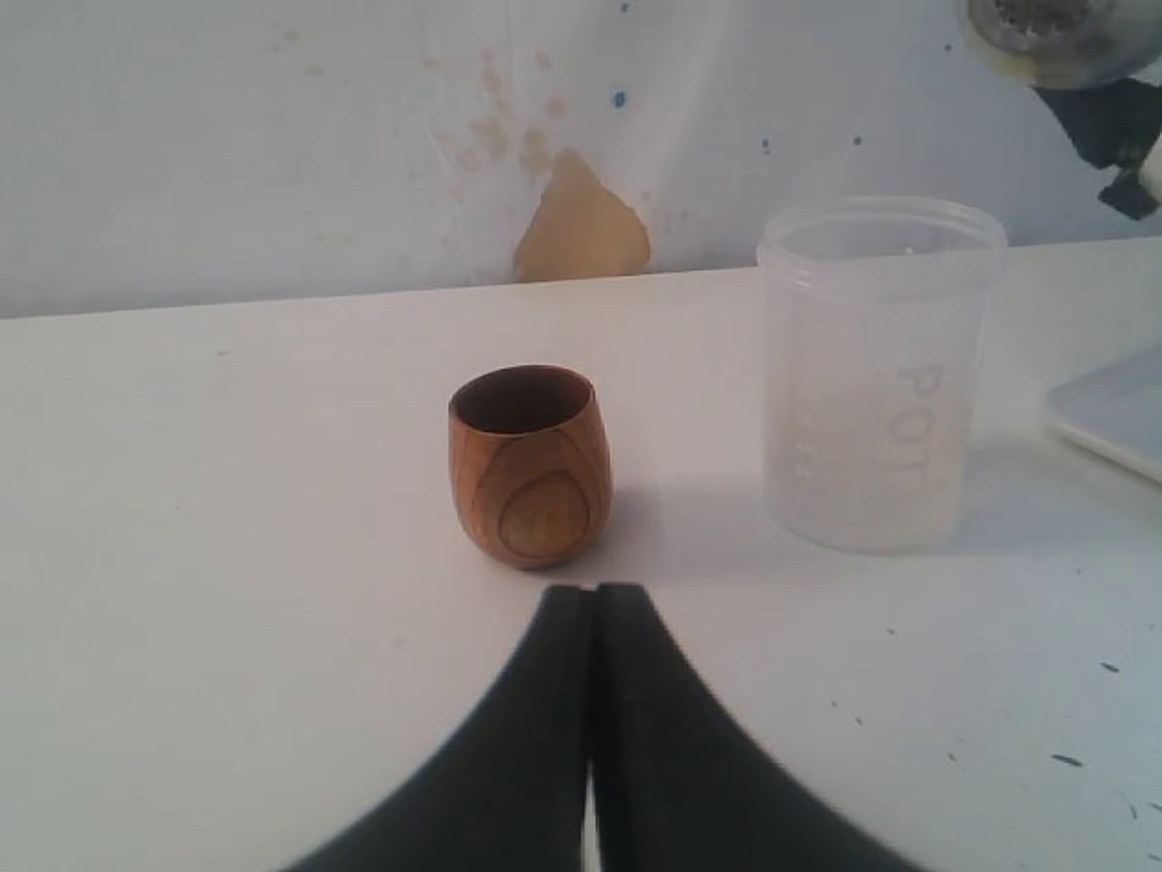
Cropping steadily from the right border, which object starts losing pixels first: the frosted cup @ (877,280) or the wooden cup @ (527,435)?
the frosted cup
Looking through the back of a transparency of this image, is the wooden cup @ (527,435) on the left or right of the frosted cup @ (877,280)?
right
Suppose you tipped the photo onto its side so its top edge faced right. Which of the wooden cup @ (527,435) or the frosted cup @ (877,280) would sit nearer the left edge?
the wooden cup
